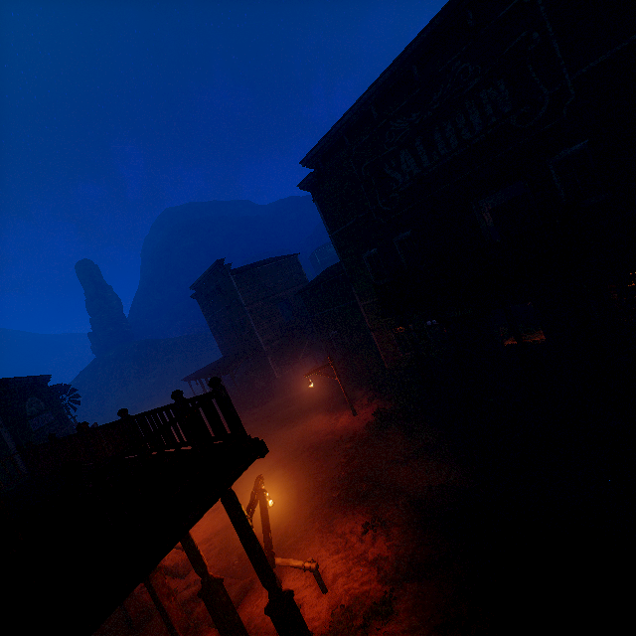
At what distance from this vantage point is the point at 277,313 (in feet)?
101

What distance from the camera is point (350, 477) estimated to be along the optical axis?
11.5 m

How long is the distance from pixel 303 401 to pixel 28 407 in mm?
15737

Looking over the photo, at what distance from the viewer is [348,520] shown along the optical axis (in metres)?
9.45

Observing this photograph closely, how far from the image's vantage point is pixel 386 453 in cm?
1192

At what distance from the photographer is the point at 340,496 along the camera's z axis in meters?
10.7

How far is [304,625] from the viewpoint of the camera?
15.4 feet

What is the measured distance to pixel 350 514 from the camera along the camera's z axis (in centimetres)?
966

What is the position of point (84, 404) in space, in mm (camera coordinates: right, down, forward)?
(-52442, 19568, 71562)

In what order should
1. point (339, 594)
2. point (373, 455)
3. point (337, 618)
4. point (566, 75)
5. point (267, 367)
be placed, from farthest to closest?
1. point (267, 367)
2. point (373, 455)
3. point (566, 75)
4. point (339, 594)
5. point (337, 618)

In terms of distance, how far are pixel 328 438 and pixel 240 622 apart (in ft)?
31.9

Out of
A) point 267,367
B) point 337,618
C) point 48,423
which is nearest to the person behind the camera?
point 337,618

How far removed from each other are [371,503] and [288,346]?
59.9 feet

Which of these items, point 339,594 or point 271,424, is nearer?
point 339,594

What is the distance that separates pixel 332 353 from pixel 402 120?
16.9 metres

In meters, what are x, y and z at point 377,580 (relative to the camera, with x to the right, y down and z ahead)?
(1.35, 6.00, 7.25)

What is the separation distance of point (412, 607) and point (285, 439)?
11.4 m

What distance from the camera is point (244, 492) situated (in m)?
13.6

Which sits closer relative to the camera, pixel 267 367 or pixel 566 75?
pixel 566 75

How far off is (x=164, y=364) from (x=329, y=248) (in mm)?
41886

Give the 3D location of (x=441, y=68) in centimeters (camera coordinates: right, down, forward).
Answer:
(414, -836, 1063)

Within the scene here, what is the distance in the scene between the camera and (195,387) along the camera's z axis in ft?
184
